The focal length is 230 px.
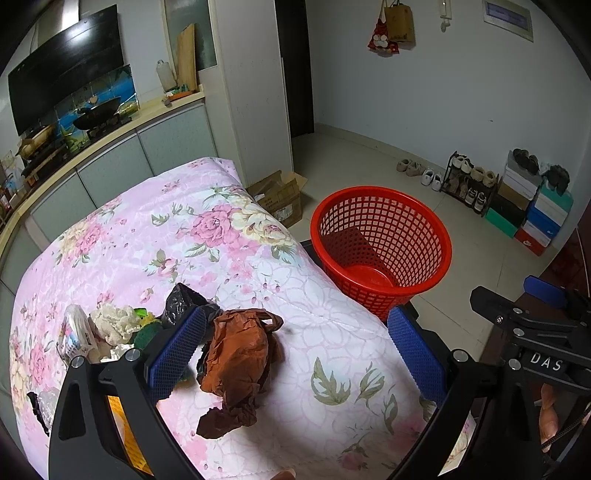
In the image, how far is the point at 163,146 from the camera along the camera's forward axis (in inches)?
36.43

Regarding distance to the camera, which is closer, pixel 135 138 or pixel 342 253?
pixel 342 253

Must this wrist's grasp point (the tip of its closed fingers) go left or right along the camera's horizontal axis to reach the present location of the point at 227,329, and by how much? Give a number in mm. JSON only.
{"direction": "left", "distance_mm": 49}

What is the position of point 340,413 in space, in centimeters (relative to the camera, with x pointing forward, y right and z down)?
(14.0, 3.6, 13.2)

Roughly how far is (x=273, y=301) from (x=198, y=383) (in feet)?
0.34

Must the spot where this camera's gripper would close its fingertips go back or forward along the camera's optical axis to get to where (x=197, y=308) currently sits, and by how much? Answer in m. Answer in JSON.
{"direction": "back", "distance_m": 0.029}

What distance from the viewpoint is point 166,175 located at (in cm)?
43.0

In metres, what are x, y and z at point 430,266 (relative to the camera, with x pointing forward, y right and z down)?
(0.299, 0.205, 0.031)

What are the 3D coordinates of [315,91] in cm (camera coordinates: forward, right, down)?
(197.3, 21.8, -160.8)

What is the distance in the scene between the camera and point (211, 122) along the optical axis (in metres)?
1.01

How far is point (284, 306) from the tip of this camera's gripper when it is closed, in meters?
0.08

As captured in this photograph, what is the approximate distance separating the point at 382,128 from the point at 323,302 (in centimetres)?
204.9

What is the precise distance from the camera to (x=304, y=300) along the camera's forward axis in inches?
8.20

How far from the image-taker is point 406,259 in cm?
38.6

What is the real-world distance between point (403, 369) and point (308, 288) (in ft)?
0.39

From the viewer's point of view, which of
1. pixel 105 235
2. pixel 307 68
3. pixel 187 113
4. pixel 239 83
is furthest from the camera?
pixel 307 68

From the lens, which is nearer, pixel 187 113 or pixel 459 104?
pixel 187 113

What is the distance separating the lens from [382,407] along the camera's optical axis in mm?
139

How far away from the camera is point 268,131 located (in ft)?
3.34

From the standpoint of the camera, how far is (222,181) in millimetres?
382

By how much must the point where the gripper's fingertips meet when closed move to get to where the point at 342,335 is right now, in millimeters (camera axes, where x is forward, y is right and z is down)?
(53, 42, 43)

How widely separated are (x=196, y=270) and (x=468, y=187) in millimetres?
1735

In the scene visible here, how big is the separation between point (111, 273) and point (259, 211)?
0.25 meters

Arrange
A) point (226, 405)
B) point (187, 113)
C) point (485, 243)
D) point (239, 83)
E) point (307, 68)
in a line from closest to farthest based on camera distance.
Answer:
point (226, 405) → point (239, 83) → point (187, 113) → point (485, 243) → point (307, 68)

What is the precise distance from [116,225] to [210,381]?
353 millimetres

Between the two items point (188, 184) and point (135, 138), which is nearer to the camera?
point (188, 184)

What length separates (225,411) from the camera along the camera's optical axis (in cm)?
11.2
